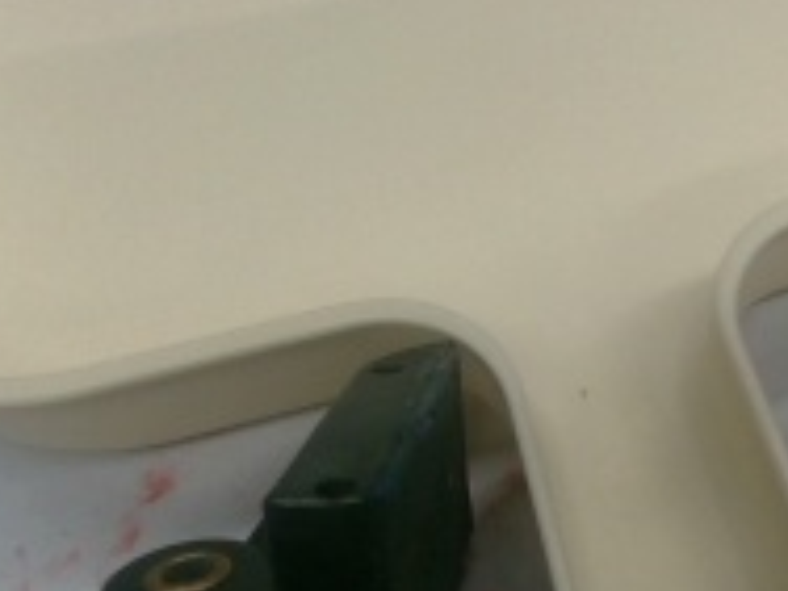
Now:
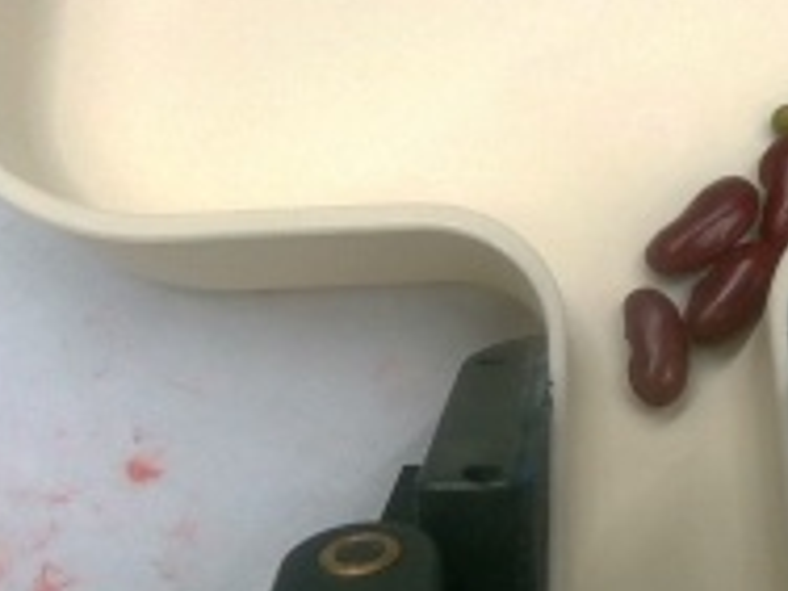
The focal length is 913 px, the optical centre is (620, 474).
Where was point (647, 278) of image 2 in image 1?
moved
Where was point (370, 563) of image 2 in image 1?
on the gripper
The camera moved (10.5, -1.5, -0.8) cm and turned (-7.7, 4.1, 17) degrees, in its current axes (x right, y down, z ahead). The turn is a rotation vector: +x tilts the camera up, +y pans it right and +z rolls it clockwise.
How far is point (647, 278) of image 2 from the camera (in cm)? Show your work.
Same point in image 1: it moved, so can't triangulate
Estimated depth ≈ 11.1 cm
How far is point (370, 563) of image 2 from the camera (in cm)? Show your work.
Same point in image 1: it moves with the camera, so can't triangulate
Estimated depth ≈ 6.9 cm
